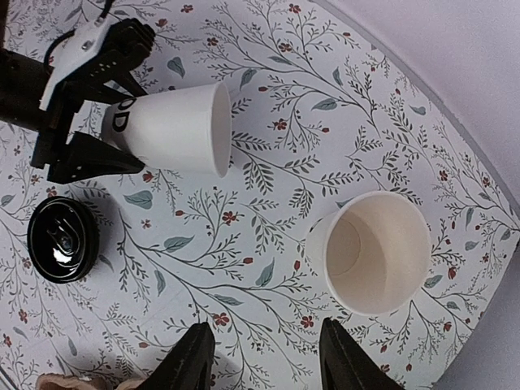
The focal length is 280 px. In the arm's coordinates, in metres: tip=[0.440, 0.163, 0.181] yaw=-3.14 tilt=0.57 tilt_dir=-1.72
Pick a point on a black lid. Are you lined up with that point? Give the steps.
Black lid: pixel (62, 231)
Going straight down, the gripper lands at: (247, 267)
Error right in the image ≈ -0.200 m
Error up in the image ≈ 0.033 m
Image right, in the arm's axes = (cos(yaw), sin(yaw)) = (cos(-3.14), sin(-3.14)) = (-1.000, -0.002)
Image up, in the arm's axes = (-sin(yaw), cos(yaw)) = (0.002, -1.000)
Move = error right × image right + error up × image up = -0.200 × (-1.000, -0.002) + 0.033 × (0.002, -1.000) = (0.200, -0.033) m
Target = tip + move = (0.440, 0.163) + (0.200, -0.033) = (0.640, 0.130) m
Distance to move = √(0.200² + (-0.033)²) = 0.203 m
Lined up (within 0.02 m)? 0.203 ≥ 0.02, so no
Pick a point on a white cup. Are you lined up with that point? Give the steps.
White cup: pixel (175, 130)
Going straight down, the gripper lands at: (247, 267)
Error right in the image ≈ -0.058 m
Error up in the image ≈ 0.115 m
Image right, in the arm's axes = (cos(yaw), sin(yaw)) = (cos(-3.14), sin(-3.14)) = (-1.000, -0.002)
Image up, in the arm's axes = (-sin(yaw), cos(yaw)) = (0.002, -1.000)
Move = error right × image right + error up × image up = -0.058 × (-1.000, -0.002) + 0.115 × (0.002, -1.000) = (0.058, -0.115) m
Target = tip + move = (0.440, 0.163) + (0.058, -0.115) = (0.498, 0.048) m
Distance to move = √(0.058² + (-0.115)²) = 0.129 m
Lined up (within 0.02 m)? 0.129 ≥ 0.02, so no
